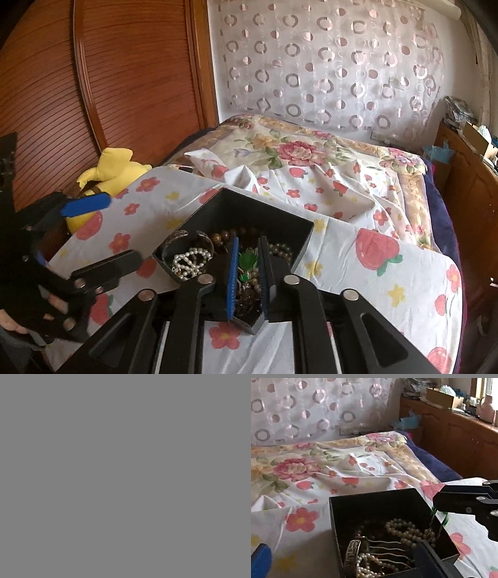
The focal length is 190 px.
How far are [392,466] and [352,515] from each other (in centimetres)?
76.3

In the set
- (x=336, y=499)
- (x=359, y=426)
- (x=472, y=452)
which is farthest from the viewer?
(x=359, y=426)

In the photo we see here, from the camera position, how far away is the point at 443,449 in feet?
5.61

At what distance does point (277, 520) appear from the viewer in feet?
0.89

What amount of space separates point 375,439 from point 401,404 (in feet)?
3.49

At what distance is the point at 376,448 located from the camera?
1.23 meters

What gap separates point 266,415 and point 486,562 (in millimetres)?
1974

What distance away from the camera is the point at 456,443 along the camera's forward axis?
154.4 centimetres

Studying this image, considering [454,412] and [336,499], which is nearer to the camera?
[336,499]

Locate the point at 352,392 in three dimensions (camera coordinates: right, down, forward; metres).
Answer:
(-0.212, -0.909, 1.863)

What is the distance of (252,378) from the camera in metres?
1.34

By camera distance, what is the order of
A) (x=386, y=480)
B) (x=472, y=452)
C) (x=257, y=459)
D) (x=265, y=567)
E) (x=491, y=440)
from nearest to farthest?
(x=265, y=567) → (x=386, y=480) → (x=257, y=459) → (x=491, y=440) → (x=472, y=452)

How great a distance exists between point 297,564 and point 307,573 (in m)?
0.02

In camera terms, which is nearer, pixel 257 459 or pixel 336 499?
pixel 336 499

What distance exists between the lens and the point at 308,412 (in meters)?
1.78

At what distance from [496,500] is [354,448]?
1.15 metres

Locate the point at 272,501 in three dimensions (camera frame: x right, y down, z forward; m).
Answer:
(-0.329, 0.074, 0.545)

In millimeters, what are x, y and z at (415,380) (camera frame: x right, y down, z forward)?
(502, -1099, 1913)

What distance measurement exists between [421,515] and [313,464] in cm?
86.1

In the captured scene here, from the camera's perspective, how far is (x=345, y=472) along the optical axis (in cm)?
94.0

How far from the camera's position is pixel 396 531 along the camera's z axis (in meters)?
0.26

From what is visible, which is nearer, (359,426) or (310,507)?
(310,507)

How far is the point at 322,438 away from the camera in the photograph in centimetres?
198.8
